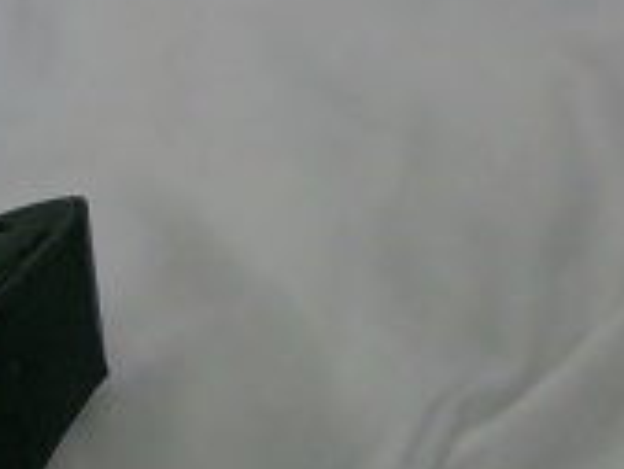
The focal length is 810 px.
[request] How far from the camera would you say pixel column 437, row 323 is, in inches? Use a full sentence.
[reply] Looking through the camera, pixel column 437, row 323 is about 4.5in away.
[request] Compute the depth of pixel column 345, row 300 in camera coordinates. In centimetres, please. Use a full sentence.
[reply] The distance between the lens and pixel column 345, row 300 is 11.7cm.
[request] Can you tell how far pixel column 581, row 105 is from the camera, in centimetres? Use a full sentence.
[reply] The z-distance from the camera to pixel column 581, row 105 is 12.6cm.
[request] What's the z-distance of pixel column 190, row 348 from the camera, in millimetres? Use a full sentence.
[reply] From the lens, pixel column 190, row 348 is about 110mm away.
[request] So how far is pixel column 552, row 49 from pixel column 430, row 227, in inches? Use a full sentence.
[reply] Between pixel column 552, row 49 and pixel column 430, row 227, the distance is 1.5in.
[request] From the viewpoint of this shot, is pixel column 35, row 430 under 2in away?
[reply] no
